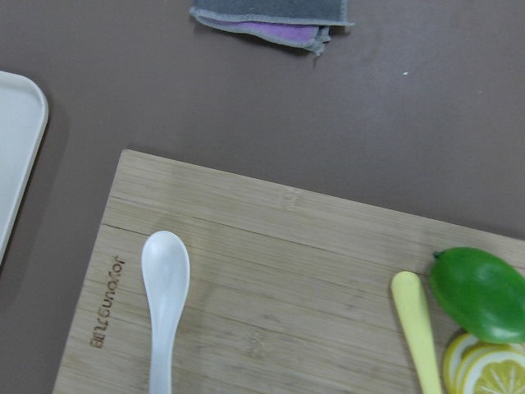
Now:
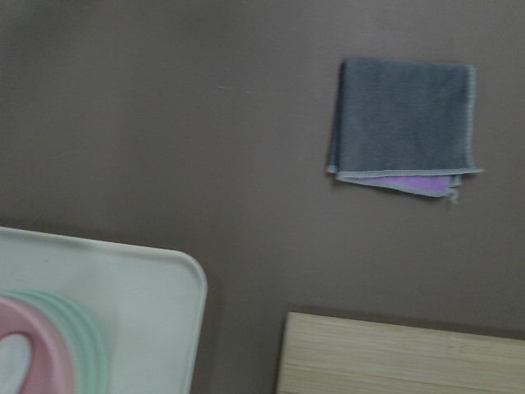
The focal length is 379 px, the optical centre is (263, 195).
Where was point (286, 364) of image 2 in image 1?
[112, 198]
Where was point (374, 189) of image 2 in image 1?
[237, 37]
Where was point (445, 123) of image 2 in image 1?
out of view
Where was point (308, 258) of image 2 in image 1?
[157, 100]
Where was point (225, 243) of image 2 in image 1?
[76, 78]
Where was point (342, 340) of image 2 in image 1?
[172, 179]
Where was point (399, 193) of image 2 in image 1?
[262, 43]
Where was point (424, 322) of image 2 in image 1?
[266, 175]
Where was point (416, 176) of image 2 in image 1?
[280, 24]
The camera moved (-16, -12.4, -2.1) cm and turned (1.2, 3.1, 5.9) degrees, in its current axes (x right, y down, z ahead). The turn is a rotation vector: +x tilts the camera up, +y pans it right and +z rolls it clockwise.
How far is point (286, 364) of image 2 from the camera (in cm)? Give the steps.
In image 1: (112, 198)
Lens distortion: small
With the camera's turn undone = (112, 198) rotated by (-1.2, -3.1, -5.9) degrees = (89, 223)
Shift in x = 89 - 286 = -197 px
Pixels from centre = 89 - 263 = -174 px
Depth = (focal length * move right - pixels from centre * move ahead) / shift = (379 * (-16) - (-174) * (-2.1)) / (-197) = (-6064 - 365.4) / (-197) = -6429.4 / (-197) = 32.6 cm
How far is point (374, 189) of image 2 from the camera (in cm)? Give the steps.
In image 1: (237, 37)
Lens distortion: small
With the camera's turn undone = (237, 37) rotated by (-1.2, -3.1, -5.9) degrees = (201, 50)
Shift in x = 201 - 374 = -173 px
Pixels from centre = 201 - 263 = -62 px
Depth = (focal length * move right - pixels from centre * move ahead) / shift = (379 * (-16) - (-62) * (-2.1)) / (-173) = (-6064 - 130.2) / (-173) = -6194.2 / (-173) = 35.8 cm
